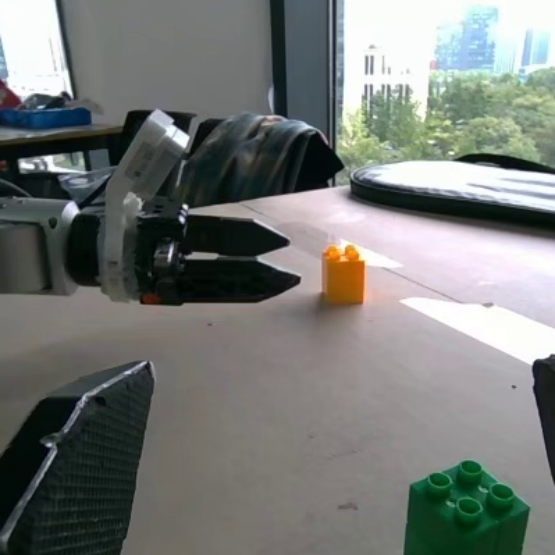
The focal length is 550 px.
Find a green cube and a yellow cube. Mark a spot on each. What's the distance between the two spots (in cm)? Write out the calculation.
Green cube: at (465, 533), depth: about 18.4 cm
Yellow cube: at (344, 274), depth: about 44.2 cm
Offset in the image plane: about 10.8 cm
Depth offset = 44.2 - 18.4 = 25.8 cm
Total distance = sqrt(offset in the image plane^2 + depth offset^2) = sqrt(10.8^2 + 25.8^2) = 28.0 cm
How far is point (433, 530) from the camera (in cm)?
19.8
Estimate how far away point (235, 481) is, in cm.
26.7
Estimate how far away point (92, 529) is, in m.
0.073
